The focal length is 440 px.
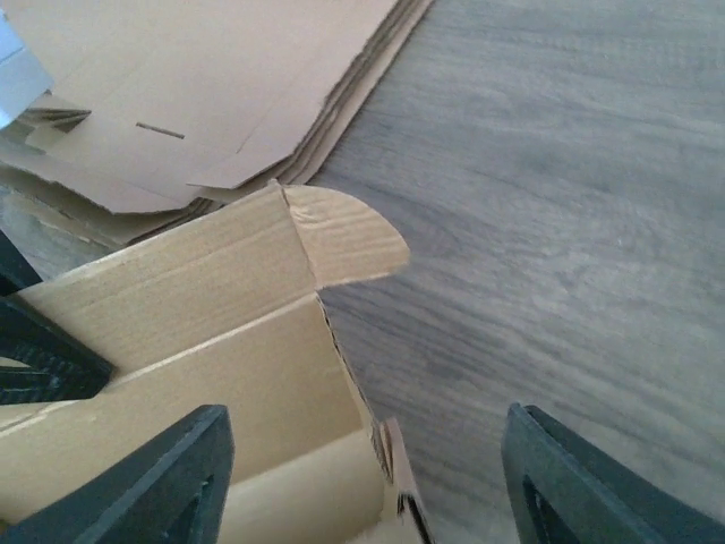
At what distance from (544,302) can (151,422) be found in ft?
0.73

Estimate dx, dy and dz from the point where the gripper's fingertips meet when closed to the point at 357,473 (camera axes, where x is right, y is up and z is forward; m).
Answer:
(-0.003, -0.073, 0.139)

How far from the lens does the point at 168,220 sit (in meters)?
0.32

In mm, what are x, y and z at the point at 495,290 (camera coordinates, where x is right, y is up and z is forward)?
(85, -12, 278)

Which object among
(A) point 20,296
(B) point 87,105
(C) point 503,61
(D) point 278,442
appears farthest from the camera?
(B) point 87,105

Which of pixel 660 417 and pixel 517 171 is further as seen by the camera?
pixel 517 171

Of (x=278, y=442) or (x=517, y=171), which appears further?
(x=517, y=171)

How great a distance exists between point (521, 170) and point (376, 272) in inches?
8.15

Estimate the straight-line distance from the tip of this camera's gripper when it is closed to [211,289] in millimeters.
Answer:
90

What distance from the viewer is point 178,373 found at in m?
0.18

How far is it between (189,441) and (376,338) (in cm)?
20.3

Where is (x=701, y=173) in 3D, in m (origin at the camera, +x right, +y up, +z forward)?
(0.233, 0.067, 0.298)

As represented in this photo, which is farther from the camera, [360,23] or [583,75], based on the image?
[360,23]

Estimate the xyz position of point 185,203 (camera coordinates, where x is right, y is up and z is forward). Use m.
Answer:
(-0.133, 0.052, 0.334)

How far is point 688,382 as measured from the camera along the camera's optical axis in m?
0.23

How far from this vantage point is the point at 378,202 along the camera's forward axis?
1.071ft

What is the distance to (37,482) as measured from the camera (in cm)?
18.5

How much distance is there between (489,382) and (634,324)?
0.09 meters

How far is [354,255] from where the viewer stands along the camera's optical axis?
0.529 feet

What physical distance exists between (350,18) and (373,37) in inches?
2.25

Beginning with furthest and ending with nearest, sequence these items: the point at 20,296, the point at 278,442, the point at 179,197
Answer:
the point at 179,197 > the point at 278,442 > the point at 20,296

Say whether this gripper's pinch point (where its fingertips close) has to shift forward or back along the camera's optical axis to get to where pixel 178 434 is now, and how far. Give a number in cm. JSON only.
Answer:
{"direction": "back", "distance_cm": 1.9}

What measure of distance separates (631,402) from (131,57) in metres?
0.53

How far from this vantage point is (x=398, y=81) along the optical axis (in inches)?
15.41

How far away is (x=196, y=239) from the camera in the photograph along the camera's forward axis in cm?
15.1

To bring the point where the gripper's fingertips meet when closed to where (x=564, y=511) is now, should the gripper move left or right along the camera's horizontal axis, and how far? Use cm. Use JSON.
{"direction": "right", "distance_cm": 3.1}

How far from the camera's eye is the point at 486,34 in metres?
0.41
